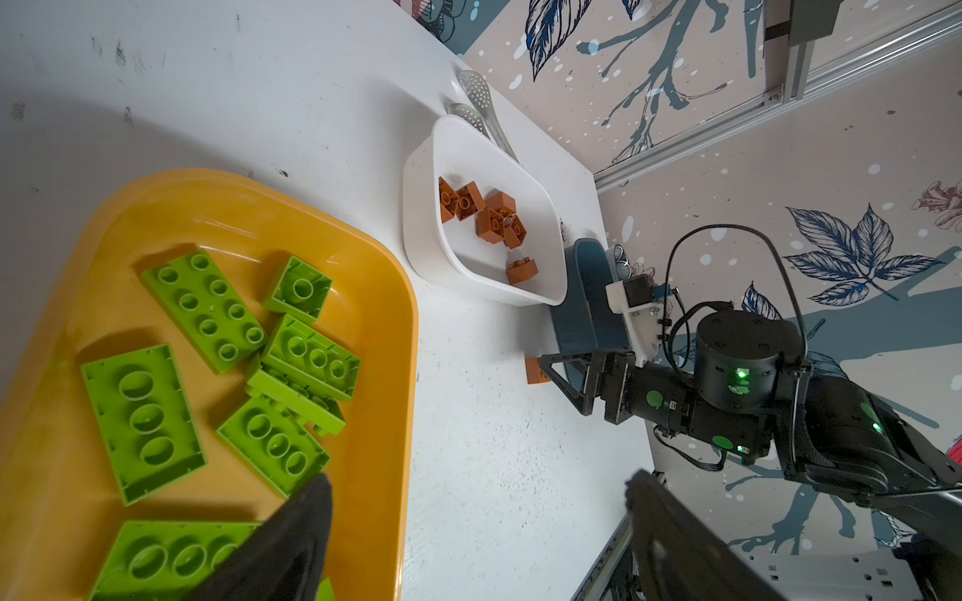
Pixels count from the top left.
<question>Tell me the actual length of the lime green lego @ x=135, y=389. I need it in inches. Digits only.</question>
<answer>2.5</answer>
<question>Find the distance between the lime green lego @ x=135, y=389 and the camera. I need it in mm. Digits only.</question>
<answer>166</answer>
